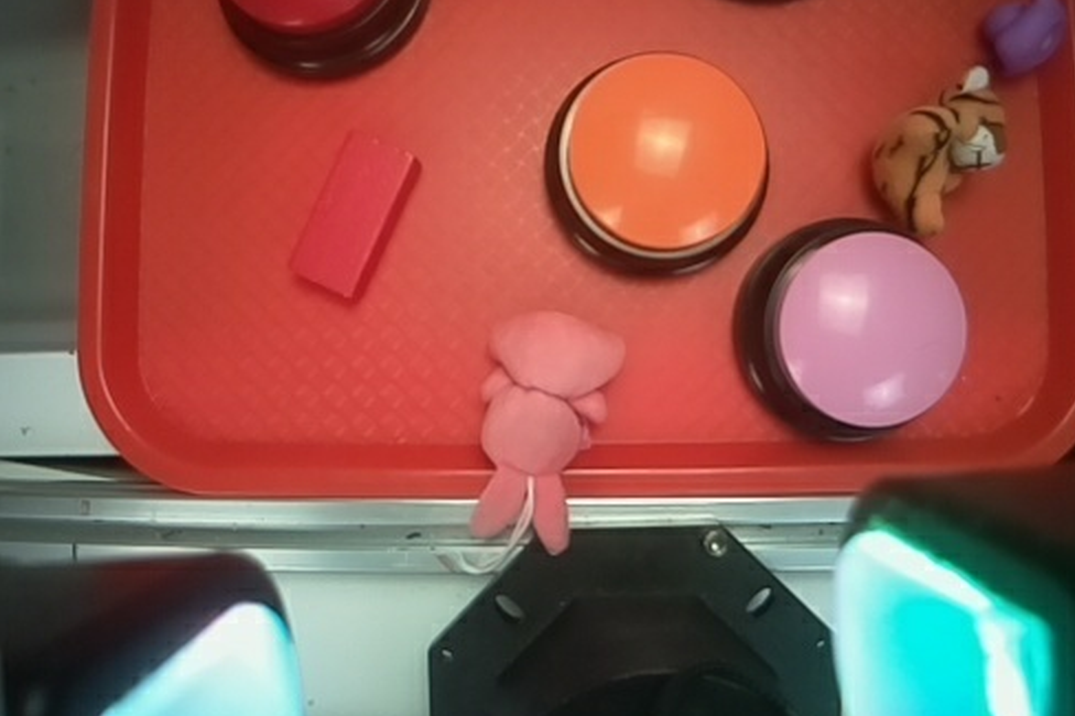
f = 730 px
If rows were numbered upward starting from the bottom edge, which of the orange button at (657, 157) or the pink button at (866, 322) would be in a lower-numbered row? The pink button.
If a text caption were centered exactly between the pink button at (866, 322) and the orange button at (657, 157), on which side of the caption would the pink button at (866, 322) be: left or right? Right.
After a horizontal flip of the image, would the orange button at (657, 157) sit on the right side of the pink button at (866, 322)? Yes.
